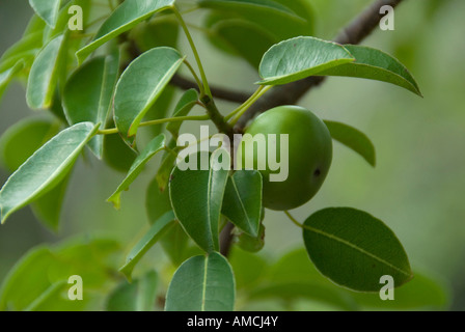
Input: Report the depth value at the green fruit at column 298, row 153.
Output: 29.5cm
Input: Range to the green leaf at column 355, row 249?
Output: 31.0cm
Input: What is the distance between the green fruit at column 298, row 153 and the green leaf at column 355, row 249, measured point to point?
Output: 4.1cm
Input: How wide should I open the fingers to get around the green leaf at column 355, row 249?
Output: 2.6cm
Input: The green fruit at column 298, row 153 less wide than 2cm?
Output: no
